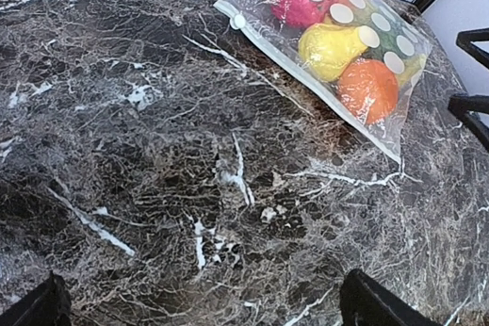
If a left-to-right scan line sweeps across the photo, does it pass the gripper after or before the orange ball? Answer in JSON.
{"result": "before"}
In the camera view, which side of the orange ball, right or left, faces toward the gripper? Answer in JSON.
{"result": "left"}
